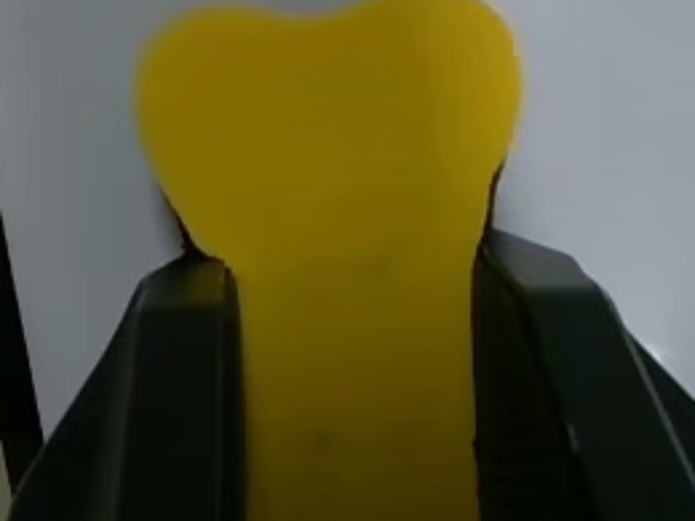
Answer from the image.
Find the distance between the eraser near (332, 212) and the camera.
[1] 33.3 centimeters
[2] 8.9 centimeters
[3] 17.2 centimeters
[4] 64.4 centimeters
[2]
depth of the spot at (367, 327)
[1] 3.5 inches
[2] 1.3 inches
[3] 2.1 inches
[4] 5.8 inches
[1]
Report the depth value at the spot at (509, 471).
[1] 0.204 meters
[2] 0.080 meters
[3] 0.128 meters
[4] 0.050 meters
[2]
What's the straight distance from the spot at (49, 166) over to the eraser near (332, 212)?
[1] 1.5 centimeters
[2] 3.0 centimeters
[2]
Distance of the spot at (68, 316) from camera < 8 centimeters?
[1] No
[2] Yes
[1]
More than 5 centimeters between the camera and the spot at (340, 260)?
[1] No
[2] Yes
[2]
